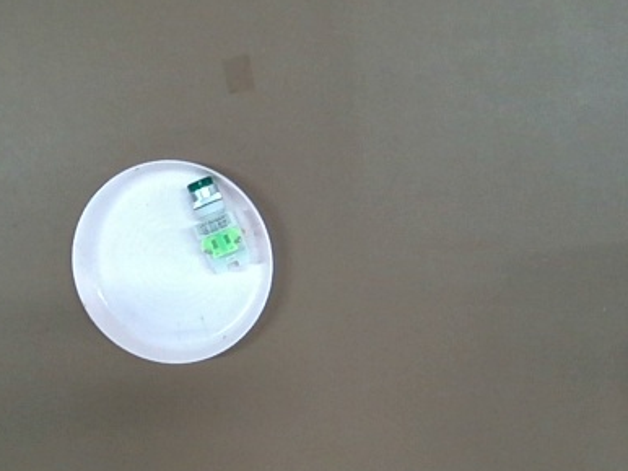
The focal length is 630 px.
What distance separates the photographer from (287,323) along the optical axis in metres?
0.580

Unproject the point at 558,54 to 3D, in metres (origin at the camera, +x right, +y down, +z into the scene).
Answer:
(0.200, -0.148, 0.558)

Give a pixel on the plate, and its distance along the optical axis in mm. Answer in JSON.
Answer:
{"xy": [145, 290], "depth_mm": 575}

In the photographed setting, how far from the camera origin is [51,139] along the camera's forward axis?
56.7 centimetres

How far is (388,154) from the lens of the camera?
0.566m

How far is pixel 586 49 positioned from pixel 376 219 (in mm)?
217

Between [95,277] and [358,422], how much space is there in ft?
0.925

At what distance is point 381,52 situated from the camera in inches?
21.99

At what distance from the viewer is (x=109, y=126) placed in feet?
1.856

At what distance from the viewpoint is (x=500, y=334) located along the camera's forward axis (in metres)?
0.578

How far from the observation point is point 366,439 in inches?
23.15

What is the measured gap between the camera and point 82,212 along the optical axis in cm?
57.3

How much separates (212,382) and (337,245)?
0.175m

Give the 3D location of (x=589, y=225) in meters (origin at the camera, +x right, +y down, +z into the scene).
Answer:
(0.234, -0.007, 0.569)

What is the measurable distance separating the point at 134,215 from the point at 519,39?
36.3 cm
